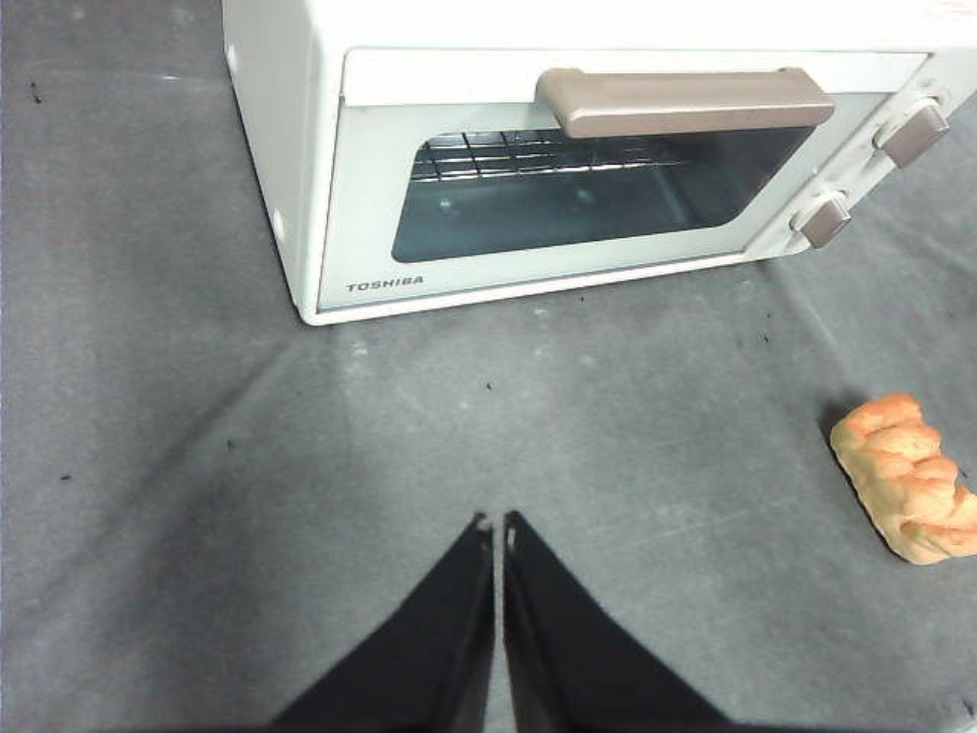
Q: In a nearest-first ordering of the golden-orange bread at (883, 443) and the beige handle at (596, 106) by distance from the camera, would placing the beige handle at (596, 106) second be wrong or correct?
A: wrong
Q: Suppose the golden-orange bread at (883, 443) is moved to where the beige handle at (596, 106) now sits. Which way does it go in the image, left or right?
A: left
Q: Does moving the beige handle at (596, 106) rightward, as the camera sees it, eat into the gap between it and the golden-orange bread at (883, 443)?
A: yes
